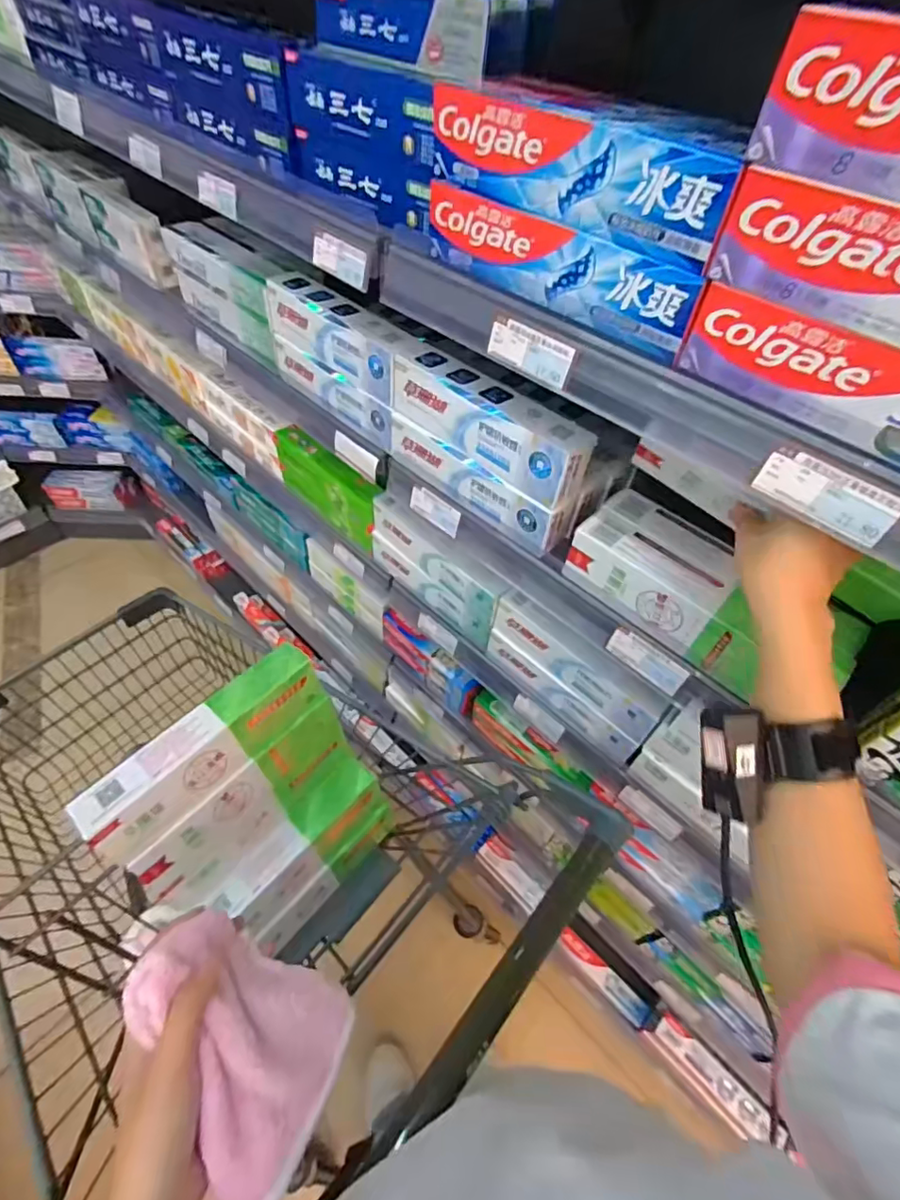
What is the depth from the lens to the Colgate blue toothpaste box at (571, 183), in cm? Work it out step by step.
Edge pixels: (432, 117), (732, 195)
Actual size parallel to the image plane ≈ 19.6 cm
Size in the image = √((732 − 432)² + (195 − 117)²) = 310 px
Focal length ≈ 540 px
Distance = focal length × actual size ÷ size in the image = 540 × 19.6 ÷ 310 = 34.1 cm
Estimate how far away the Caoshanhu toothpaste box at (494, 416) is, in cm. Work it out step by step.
Edge pixels: (392, 371), (584, 476)
Actual size parallel to the image plane ≈ 21.5 cm
Size in the image = √((584 − 392)² + (476 − 371)²) = 219 px
Distance = focal length × actual size ÷ size in the image = 540 × 21.5 ÷ 219 = 53.0 cm
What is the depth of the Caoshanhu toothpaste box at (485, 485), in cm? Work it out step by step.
Edge pixels: (391, 445), (568, 531)
Actual size parallel to the image plane ≈ 20.6 cm
Size in the image = √((568 − 391)² + (531 − 445)²) = 197 px
Distance = focal length × actual size ÷ size in the image = 540 × 20.6 ÷ 197 = 56.5 cm
